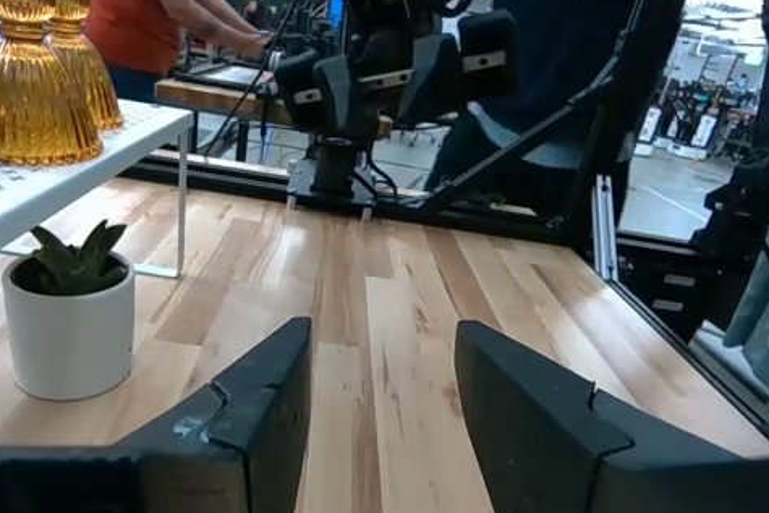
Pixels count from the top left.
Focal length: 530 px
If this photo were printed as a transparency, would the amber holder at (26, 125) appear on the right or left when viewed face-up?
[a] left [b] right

a

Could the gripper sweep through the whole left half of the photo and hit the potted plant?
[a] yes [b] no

a

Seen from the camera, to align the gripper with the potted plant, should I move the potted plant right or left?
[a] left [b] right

b

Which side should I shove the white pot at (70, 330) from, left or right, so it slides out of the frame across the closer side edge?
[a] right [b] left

a

